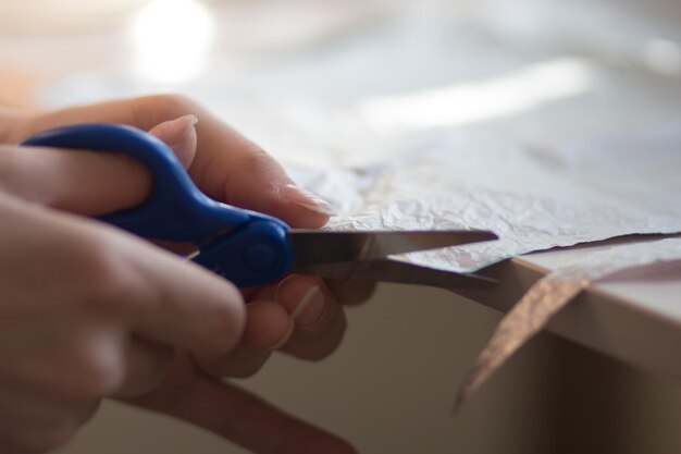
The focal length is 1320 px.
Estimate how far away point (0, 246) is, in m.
0.269
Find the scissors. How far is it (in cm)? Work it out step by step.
Location: (255, 231)
Endpoints: (23, 143), (490, 280)
Span in pixels = √((490 - 23)² + (280 - 143)²) = 487 px
Actual span ≈ 12.0 cm
Distance from the camera = focal length · actual span / span in pixels = 1320 · 12.0 / 487 = 32.5 cm
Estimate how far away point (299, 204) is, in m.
0.343
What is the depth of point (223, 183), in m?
0.360
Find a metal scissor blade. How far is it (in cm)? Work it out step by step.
Location: (372, 244)
Endpoints: (294, 248), (496, 237)
Span in pixels = √((496 - 294)² + (248 - 237)²) = 202 px
Actual span ≈ 5.0 cm
Distance from the camera = focal length · actual span / span in pixels = 1320 · 5.0 / 202 = 32.7 cm
